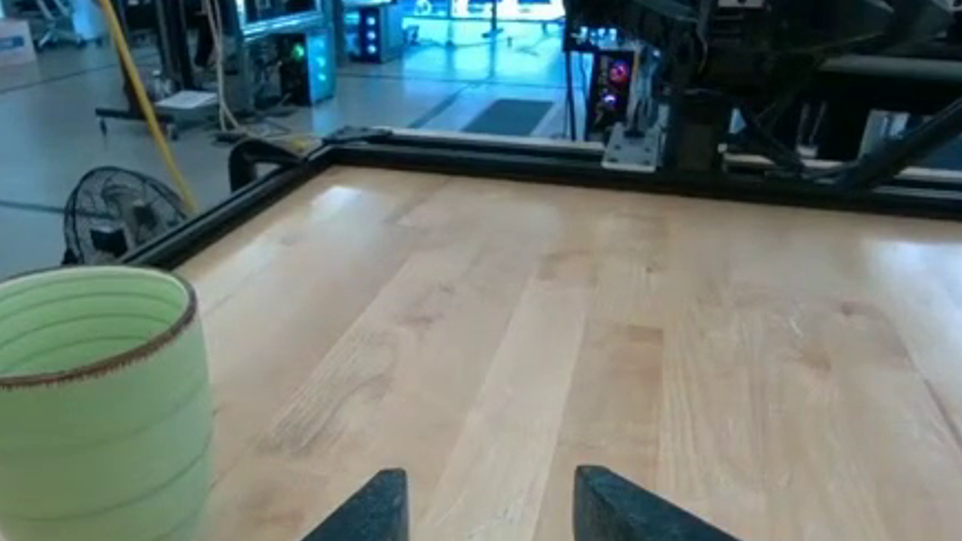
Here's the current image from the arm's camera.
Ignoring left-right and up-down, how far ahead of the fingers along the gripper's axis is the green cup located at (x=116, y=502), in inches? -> 4.3 in.
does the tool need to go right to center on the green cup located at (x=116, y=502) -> no
